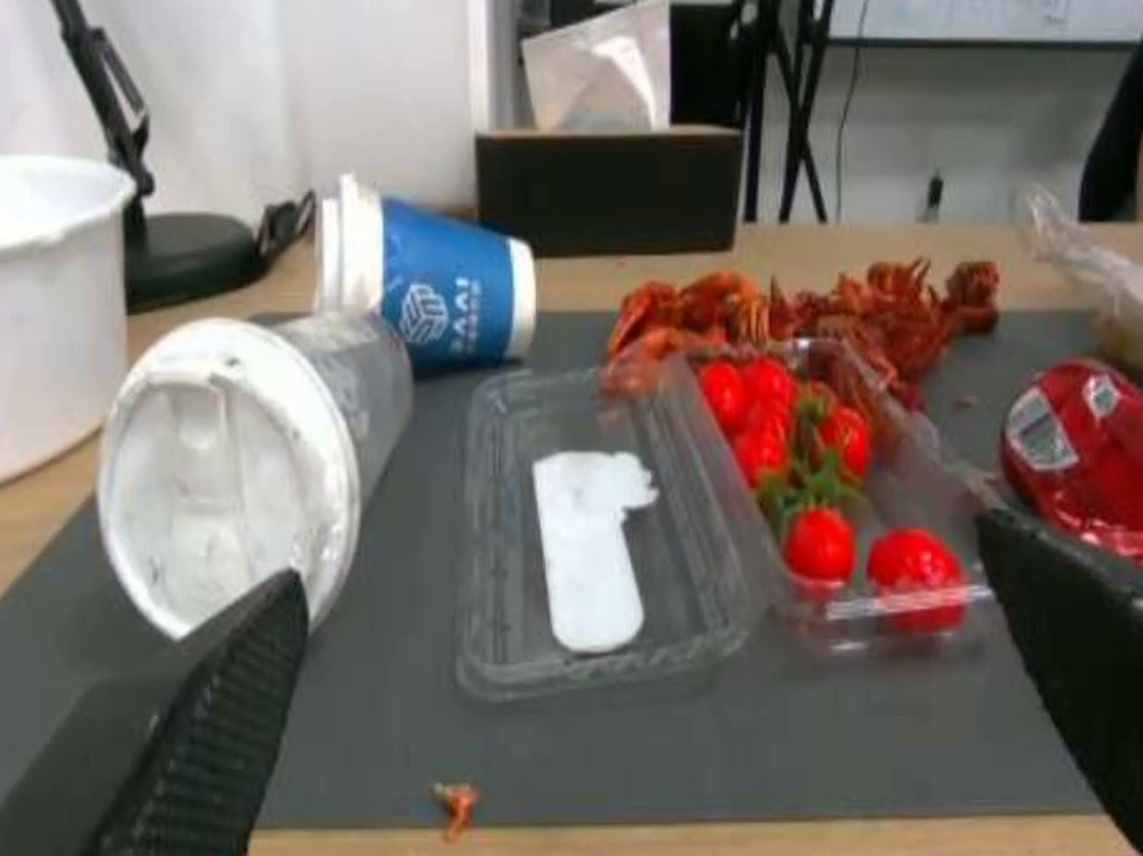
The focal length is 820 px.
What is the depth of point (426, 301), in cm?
46.3
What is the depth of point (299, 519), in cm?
26.8
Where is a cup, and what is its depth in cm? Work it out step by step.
Position in the image: (451, 282)
Edges: (318, 249), (533, 330)
Size in the image = √((533 − 318)² + (330 − 249)²) = 230 px
Physical size ≈ 12.8 cm
Distance = focal length × physical size / size in the image = 820 × 12.8 / 230 = 45.6 cm
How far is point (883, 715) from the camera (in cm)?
27.2
